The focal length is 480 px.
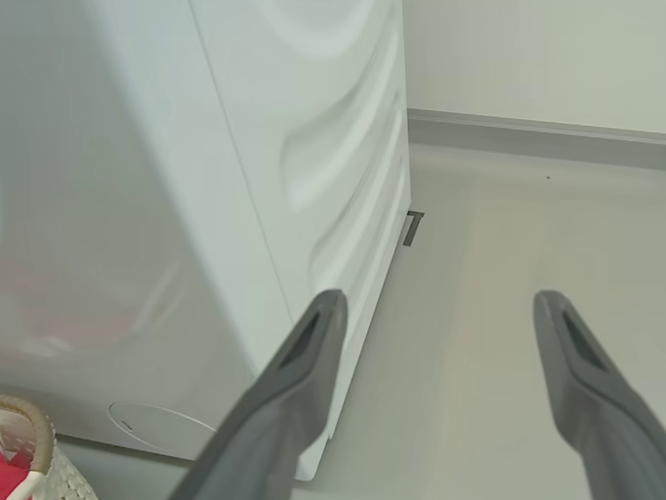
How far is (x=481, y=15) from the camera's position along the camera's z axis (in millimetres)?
731

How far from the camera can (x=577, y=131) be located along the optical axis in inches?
30.88

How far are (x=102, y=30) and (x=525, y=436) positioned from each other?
0.48 metres

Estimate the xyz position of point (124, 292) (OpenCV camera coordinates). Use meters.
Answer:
(-0.118, 0.025, 0.297)

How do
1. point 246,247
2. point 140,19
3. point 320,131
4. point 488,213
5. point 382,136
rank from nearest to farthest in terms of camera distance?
point 140,19 < point 246,247 < point 320,131 < point 382,136 < point 488,213

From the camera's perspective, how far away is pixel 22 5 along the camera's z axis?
19.0cm

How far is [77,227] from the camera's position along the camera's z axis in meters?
0.27

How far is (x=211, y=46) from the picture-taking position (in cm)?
24.7

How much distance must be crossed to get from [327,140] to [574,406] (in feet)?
1.16

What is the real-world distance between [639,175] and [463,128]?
0.35 metres

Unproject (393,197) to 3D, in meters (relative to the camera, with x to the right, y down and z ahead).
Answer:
(0.084, -0.074, 0.675)

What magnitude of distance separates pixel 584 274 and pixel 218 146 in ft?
1.83

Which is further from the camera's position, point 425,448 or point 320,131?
point 425,448

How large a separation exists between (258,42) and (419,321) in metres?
0.41

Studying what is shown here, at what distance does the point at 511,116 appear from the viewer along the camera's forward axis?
810mm

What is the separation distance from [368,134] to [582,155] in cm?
54.2

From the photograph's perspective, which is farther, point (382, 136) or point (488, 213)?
point (488, 213)

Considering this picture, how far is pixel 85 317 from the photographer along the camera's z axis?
32.9 centimetres

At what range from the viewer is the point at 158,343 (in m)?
0.33

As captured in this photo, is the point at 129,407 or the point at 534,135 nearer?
the point at 129,407

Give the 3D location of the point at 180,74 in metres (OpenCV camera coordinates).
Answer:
(-0.065, -0.075, 0.229)

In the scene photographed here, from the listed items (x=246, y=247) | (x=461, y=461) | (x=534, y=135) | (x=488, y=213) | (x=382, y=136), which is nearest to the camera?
(x=246, y=247)

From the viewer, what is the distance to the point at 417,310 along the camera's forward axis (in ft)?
2.05
